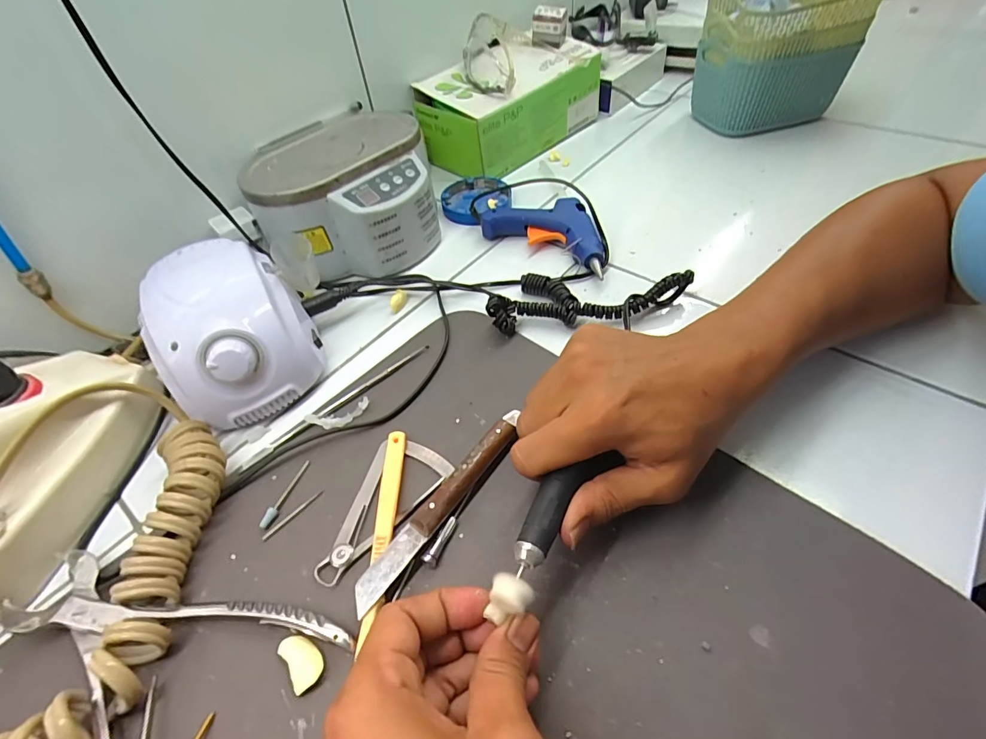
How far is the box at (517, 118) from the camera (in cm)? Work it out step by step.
Edges: (425, 142), (600, 69)
True span ≈ 24.2 cm
Span in the image = √((600 − 425)² + (142 − 69)²) = 190 px
Focal length ≈ 460 px
Distance from the camera = focal length × true span / span in the image = 460 × 24.2 / 190 = 58.6 cm
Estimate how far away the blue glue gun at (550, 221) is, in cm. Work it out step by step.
Edges: (474, 204), (605, 249)
True span ≈ 13.7 cm
Span in the image = √((605 − 474)² + (249 − 204)²) = 139 px
Distance from the camera = focal length × true span / span in the image = 460 × 13.7 / 139 = 45.3 cm
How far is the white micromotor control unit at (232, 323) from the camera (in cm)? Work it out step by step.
Edges: (181, 247), (275, 416)
True span ≈ 15.0 cm
Span in the image = √((275 − 181)² + (416 − 247)²) = 193 px
Distance from the camera = focal length × true span / span in the image = 460 × 15.0 / 193 = 35.8 cm
